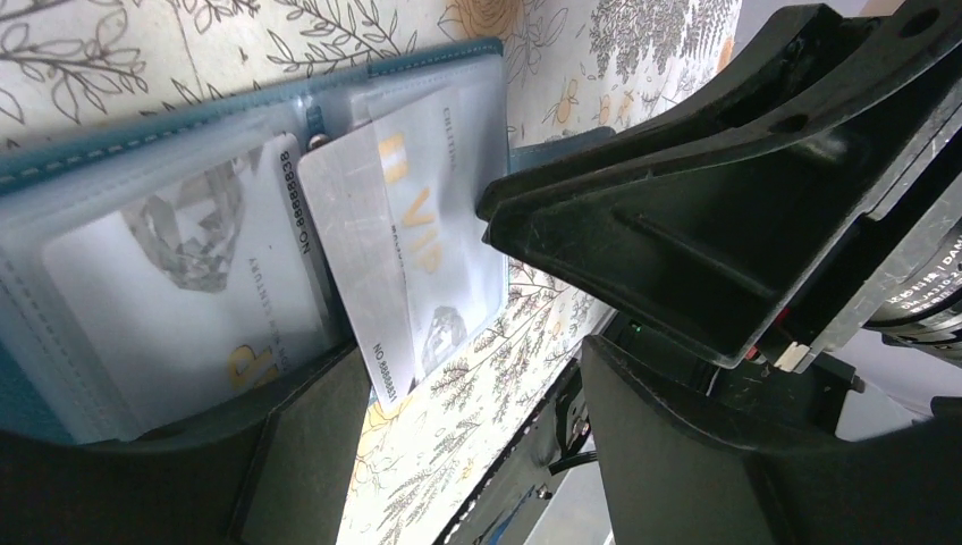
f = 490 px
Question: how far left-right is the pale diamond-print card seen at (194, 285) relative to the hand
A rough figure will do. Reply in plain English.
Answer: It's 5 cm left.

